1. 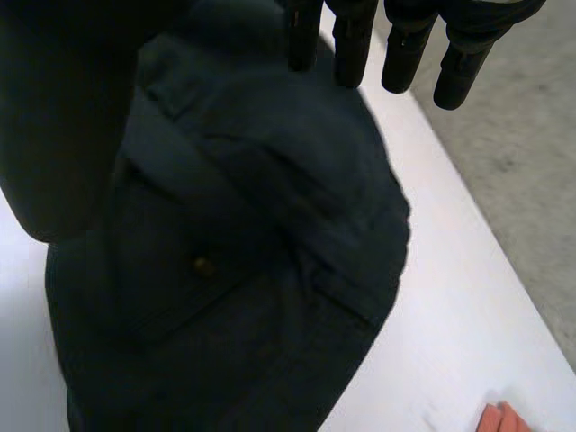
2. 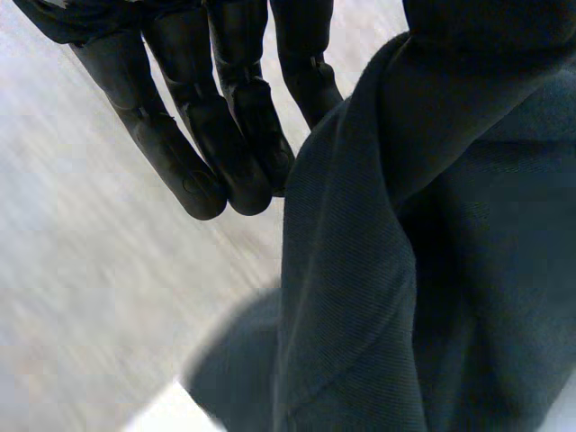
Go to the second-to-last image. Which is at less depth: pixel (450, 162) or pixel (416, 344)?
Pixel (416, 344)
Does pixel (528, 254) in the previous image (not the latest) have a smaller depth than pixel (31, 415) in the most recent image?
No
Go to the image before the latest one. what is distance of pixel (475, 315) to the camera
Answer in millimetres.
Approx. 456 millimetres
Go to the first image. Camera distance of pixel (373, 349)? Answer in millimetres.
Approx. 323 millimetres
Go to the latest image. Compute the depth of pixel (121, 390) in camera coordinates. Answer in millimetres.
Approx. 513 millimetres
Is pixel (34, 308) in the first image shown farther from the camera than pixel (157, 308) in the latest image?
No
